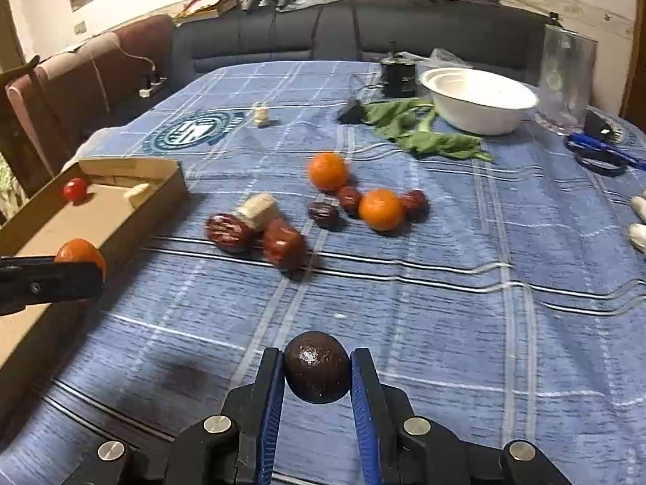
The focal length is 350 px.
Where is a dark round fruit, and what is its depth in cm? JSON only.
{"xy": [317, 375], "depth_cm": 11.0}
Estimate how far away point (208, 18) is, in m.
1.294
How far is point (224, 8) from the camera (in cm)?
127.3
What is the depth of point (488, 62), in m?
0.966
